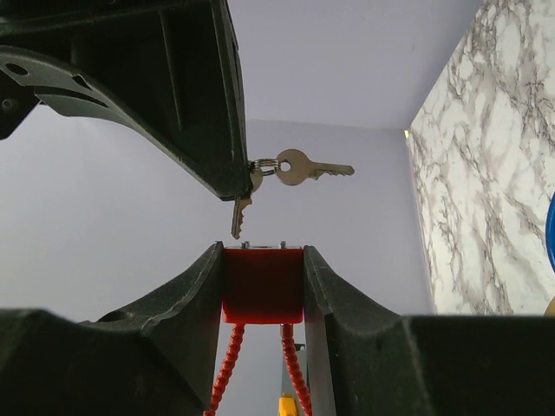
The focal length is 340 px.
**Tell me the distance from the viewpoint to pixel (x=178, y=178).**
82.6 centimetres

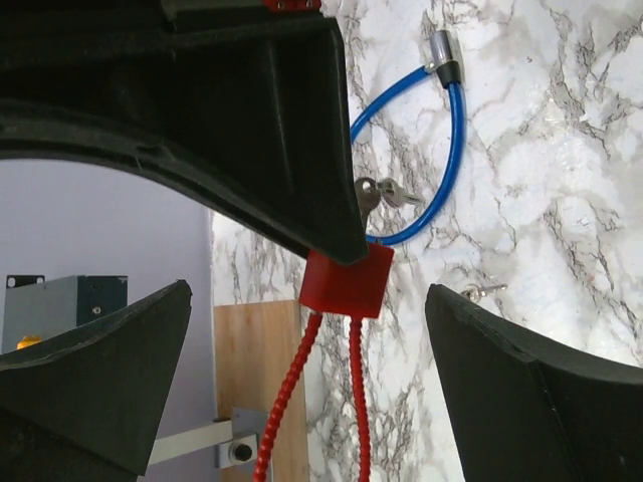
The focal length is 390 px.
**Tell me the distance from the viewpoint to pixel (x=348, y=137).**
13.2 centimetres

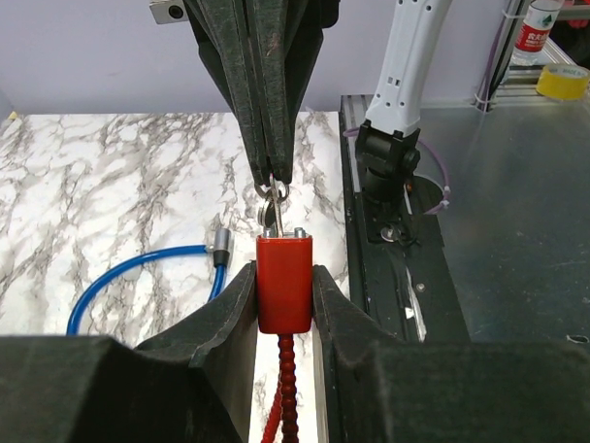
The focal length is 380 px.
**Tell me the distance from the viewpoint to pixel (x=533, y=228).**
58.3 centimetres

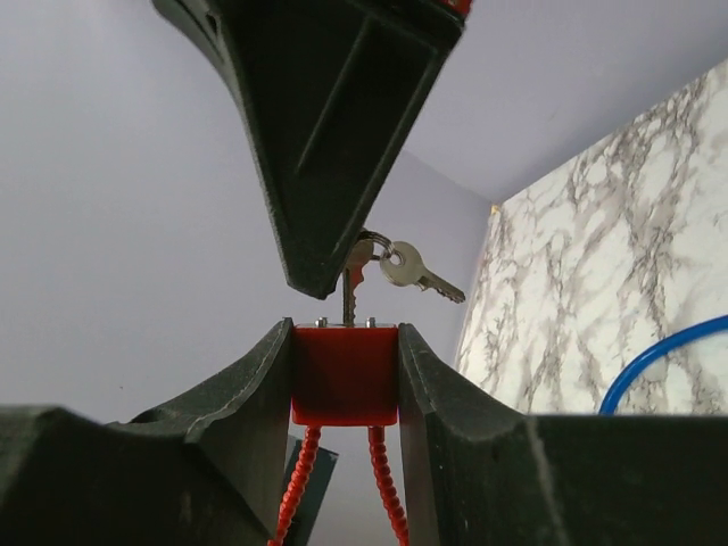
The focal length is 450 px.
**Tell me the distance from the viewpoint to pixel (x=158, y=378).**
63.1 centimetres

